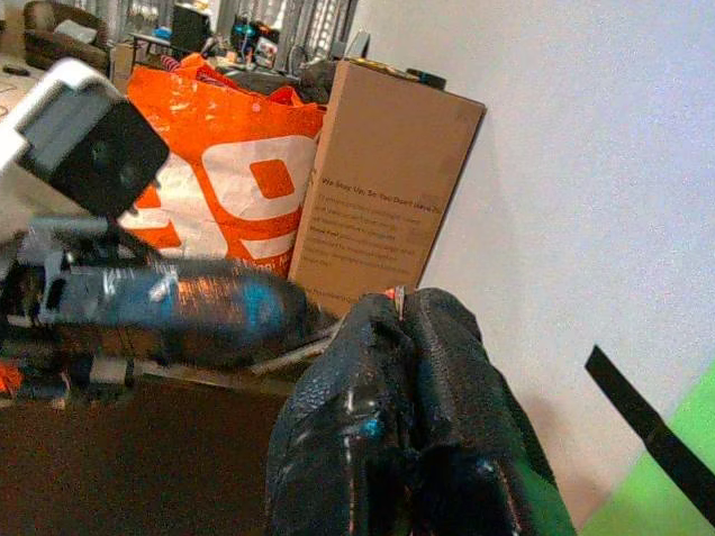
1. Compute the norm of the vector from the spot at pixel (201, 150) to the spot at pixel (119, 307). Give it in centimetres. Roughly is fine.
The straight-line distance between the spot at pixel (201, 150) and the spot at pixel (119, 307) is 59 centimetres.
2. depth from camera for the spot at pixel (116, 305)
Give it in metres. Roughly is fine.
The z-distance from the camera to the spot at pixel (116, 305) is 0.11 metres.
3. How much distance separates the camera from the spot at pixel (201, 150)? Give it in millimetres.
The distance from the camera to the spot at pixel (201, 150) is 649 millimetres.
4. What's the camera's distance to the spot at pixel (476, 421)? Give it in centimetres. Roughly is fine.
In camera coordinates, the spot at pixel (476, 421) has a depth of 6 centimetres.
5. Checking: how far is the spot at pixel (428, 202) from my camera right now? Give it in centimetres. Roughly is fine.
From the lens, the spot at pixel (428, 202) is about 56 centimetres away.
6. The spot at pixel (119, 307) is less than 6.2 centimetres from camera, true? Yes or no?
no
